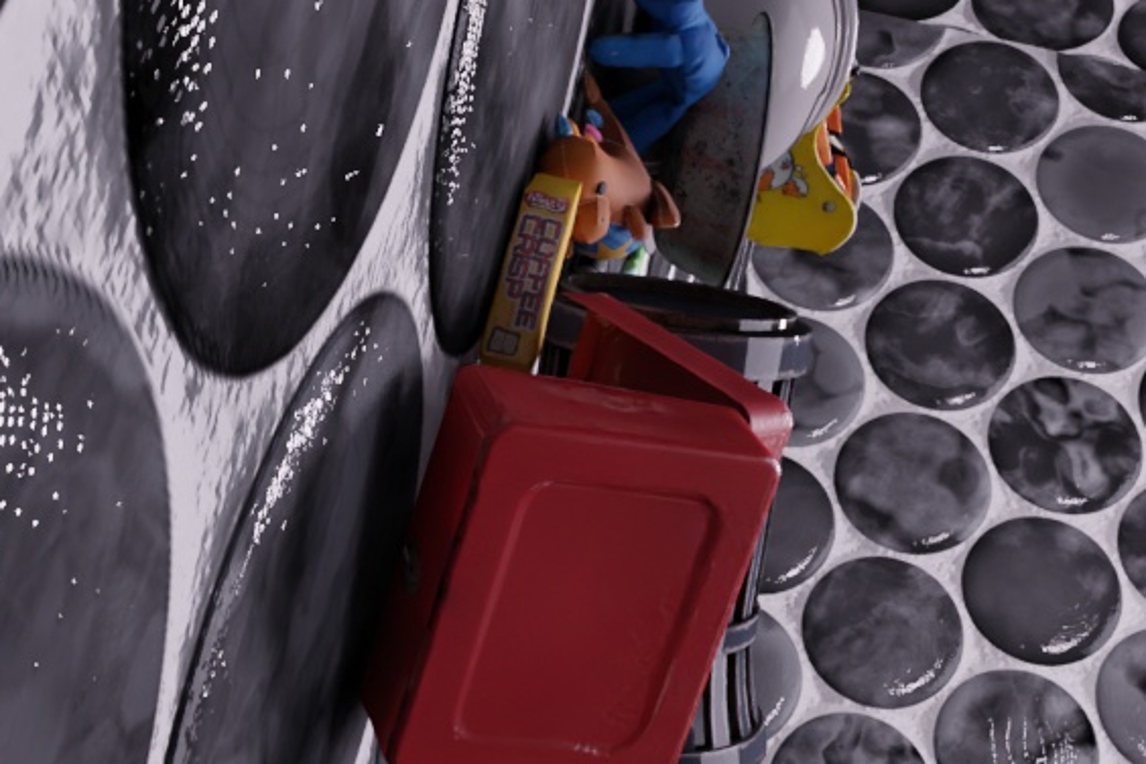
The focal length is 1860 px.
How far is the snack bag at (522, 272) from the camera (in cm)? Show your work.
Opposite edges: (558, 177), (504, 367)
Physical size ≈ 8.7 cm
Apparent size = √((558 - 504)² + (367 - 177)²) = 198 px
Distance = focal length × physical size / apparent size = 1860 × 8.7 / 198 = 81.7 cm
